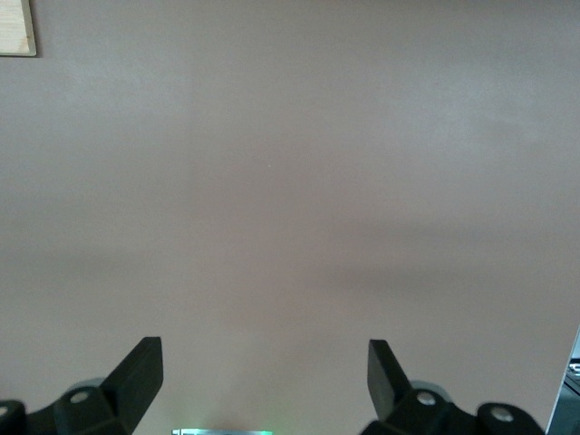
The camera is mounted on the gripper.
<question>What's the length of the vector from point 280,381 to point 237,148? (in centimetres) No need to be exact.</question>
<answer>44 cm.</answer>
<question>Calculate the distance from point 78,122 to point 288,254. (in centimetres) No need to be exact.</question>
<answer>39 cm.</answer>
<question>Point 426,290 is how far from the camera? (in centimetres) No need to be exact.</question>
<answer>64 cm.</answer>
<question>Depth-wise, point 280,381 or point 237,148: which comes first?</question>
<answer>Point 237,148.</answer>
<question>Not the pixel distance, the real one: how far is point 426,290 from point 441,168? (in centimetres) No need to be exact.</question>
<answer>22 cm.</answer>
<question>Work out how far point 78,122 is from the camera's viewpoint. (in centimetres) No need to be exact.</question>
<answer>53 cm.</answer>
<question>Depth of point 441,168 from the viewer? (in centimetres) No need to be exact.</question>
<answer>59 cm.</answer>
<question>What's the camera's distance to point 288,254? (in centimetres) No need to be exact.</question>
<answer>60 cm.</answer>
